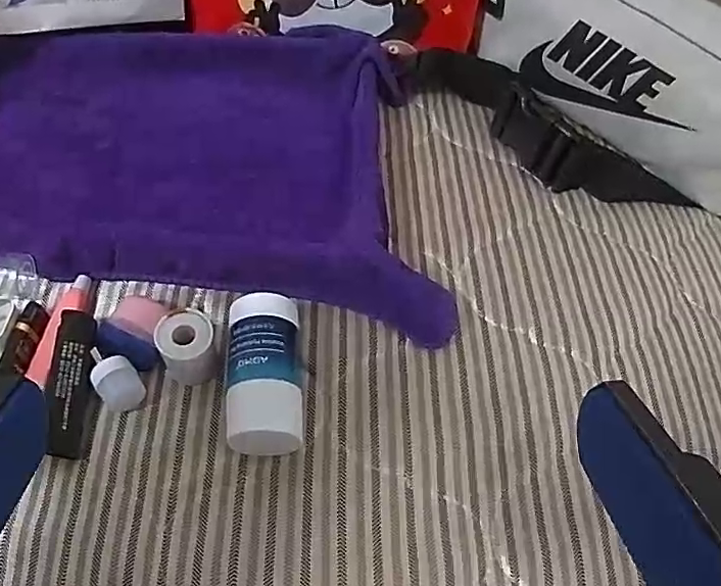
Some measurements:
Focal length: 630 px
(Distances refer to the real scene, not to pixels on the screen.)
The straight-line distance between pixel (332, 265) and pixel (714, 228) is 0.287 m.
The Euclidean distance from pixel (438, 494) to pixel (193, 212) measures 0.222 m.
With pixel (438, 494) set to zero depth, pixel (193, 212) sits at 0.088 m.
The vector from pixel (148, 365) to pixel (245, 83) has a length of 0.241 m.
